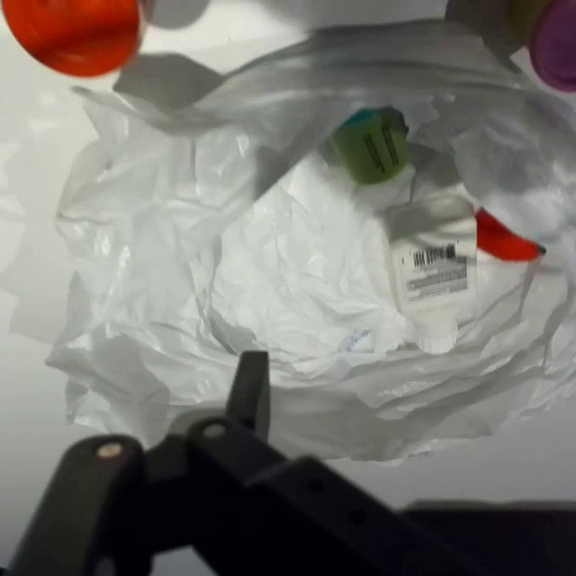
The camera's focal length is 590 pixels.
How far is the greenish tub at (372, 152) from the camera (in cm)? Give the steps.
Actual size ≈ 4.0 cm
Opposite edges: (334, 149), (407, 144)
Size in pixels = sqrt((407 - 334)^2 + (149 - 144)^2) = 73 px
Distance from the camera = focal length * actual size / size in pixels = 590 * 4.0 / 73 = 32.3 cm
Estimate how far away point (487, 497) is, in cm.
65.5
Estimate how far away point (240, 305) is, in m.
0.419
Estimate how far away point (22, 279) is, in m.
0.397
